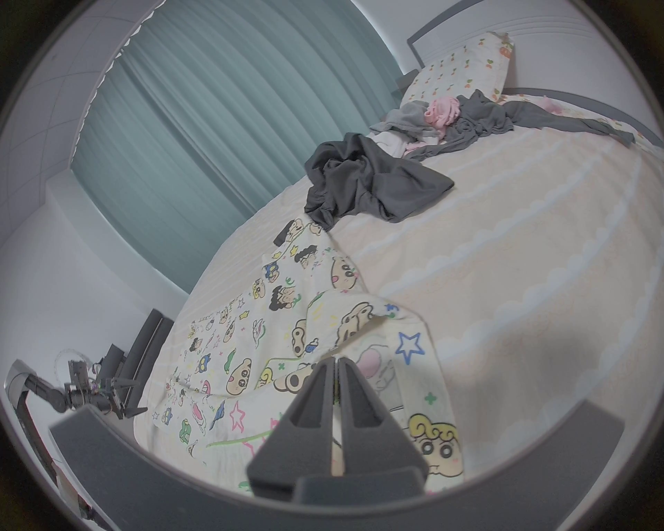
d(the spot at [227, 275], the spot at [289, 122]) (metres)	1.212
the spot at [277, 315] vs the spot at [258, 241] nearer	spot at [277, 315]
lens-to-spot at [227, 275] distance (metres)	0.605
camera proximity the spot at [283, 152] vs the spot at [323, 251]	spot at [323, 251]
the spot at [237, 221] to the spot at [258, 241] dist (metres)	1.136
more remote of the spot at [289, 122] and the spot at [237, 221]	spot at [237, 221]
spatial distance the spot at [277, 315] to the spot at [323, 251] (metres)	0.109
